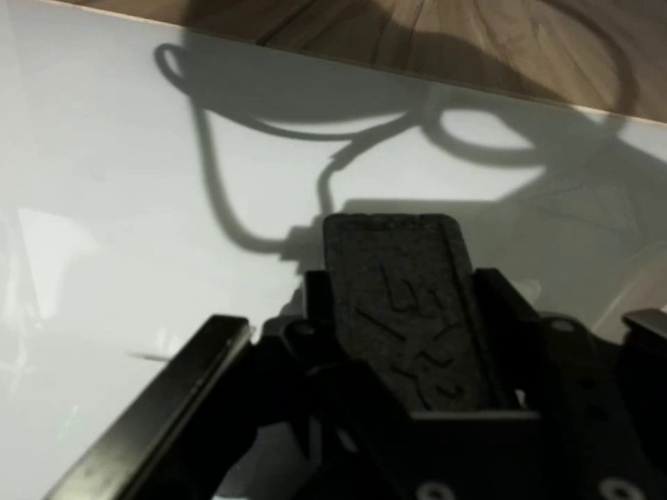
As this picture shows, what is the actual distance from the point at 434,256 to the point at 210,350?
3.47 inches

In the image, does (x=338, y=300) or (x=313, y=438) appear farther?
(x=338, y=300)

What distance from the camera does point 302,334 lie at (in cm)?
12.1

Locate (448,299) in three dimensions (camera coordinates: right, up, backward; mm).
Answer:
(35, -15, -159)

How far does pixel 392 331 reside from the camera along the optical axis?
14.9 centimetres

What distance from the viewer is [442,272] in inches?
6.58

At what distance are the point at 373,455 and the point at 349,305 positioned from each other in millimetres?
81

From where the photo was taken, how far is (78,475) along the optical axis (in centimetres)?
7.8

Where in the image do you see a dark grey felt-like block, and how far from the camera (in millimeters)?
(400,278), 164 millimeters

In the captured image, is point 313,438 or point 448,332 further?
point 448,332

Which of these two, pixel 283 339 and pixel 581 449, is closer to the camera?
pixel 581 449

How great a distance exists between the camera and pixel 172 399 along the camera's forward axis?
9.6 centimetres

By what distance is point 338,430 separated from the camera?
8.7 centimetres

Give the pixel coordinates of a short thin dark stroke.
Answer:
(149, 357)

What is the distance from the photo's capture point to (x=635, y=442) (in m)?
0.08

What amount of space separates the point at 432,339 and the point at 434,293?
17 mm

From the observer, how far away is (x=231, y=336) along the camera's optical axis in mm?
116

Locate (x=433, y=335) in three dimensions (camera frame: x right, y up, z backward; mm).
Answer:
(29, -25, -150)
